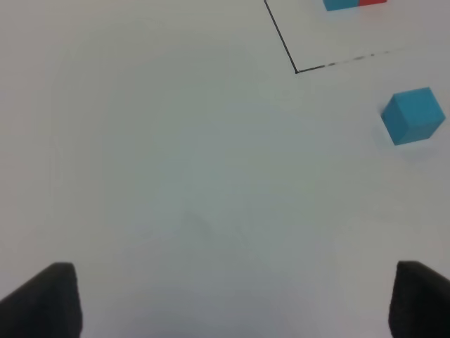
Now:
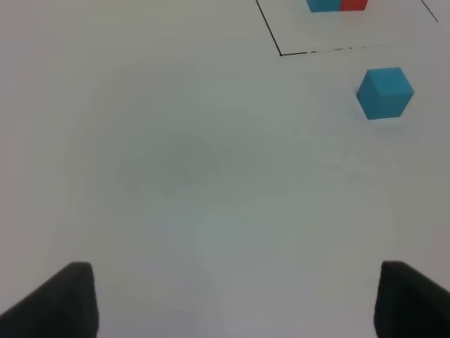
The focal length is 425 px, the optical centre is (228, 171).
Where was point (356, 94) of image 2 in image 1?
[381, 114]
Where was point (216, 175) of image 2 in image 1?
[237, 230]
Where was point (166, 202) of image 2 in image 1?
[190, 267]
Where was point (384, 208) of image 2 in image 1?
[415, 253]
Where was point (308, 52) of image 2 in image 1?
[326, 65]
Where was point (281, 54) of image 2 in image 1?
[297, 71]
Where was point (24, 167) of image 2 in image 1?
[42, 240]
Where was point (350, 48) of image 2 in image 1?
[372, 54]
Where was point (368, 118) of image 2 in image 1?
[395, 143]
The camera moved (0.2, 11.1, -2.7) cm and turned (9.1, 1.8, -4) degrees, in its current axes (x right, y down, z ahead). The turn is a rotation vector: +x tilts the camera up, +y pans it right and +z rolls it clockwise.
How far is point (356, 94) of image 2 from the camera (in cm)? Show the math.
In image 1: (381, 114)
Lens distortion: small
Corrected for the turn = (381, 114) rotated by (-9.1, -1.8, 4) degrees = (366, 192)
Parallax in y = 192 - 94 = 98 px
Pixels from centre = 192 - 171 = 21 px
Depth = (focal length * move down - pixels from centre * move ahead) / parallax = (425 * 11.1 - 21 * (-2.7)) / 98 = (4717.5 - (-56.7)) / 98 = 4774.2 / 98 = 48.7 cm
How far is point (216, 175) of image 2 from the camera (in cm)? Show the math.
In image 1: (237, 230)
Lens distortion: small
Corrected for the turn = (237, 230) rotated by (-9.1, -1.8, 4) degrees = (217, 301)
Parallax in y = 301 - 175 = 126 px
Pixels from centre = 301 - 171 = 130 px
Depth = (focal length * move down - pixels from centre * move ahead) / parallax = (425 * 11.1 - 130 * (-2.7)) / 126 = (4717.5 - (-351)) / 126 = 5068.5 / 126 = 40.2 cm
